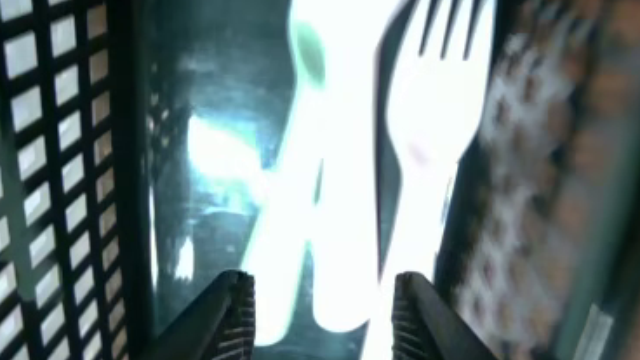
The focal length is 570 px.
What lateral and vertical jog brings the TCP onto the line toward the fork at column 439, row 80 in m?
Answer: 0.033 metres right and 0.011 metres up in the gripper's own frame.
What's the approach-axis offset to the fork at column 439, row 80 from the fingertips in m?
Answer: Around 0.078 metres to go.
